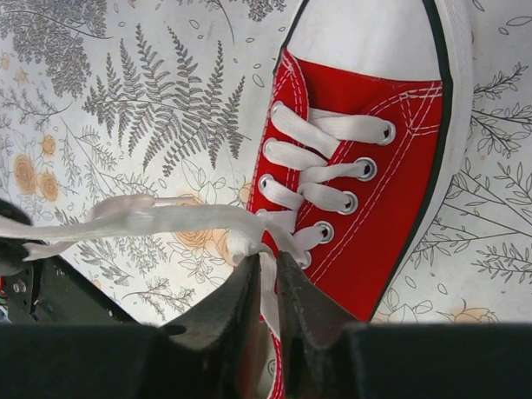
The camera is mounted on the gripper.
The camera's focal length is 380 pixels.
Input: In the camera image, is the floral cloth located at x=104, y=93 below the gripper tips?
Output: no
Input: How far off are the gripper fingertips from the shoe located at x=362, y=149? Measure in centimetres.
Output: approximately 5.8 cm
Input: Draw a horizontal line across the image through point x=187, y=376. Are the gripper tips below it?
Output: no
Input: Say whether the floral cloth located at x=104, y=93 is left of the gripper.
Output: yes
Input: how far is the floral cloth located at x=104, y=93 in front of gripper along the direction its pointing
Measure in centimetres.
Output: approximately 17.3 cm
